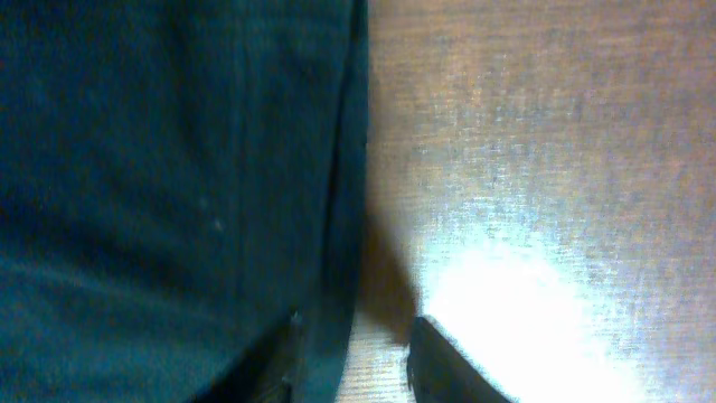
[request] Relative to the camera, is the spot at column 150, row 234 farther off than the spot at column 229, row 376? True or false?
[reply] true
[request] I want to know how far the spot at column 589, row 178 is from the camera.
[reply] 9.0 cm
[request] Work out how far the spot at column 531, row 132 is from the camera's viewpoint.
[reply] 8.7 cm
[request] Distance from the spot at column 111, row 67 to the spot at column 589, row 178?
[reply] 11.8 cm
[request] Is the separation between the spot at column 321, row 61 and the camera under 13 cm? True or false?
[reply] true
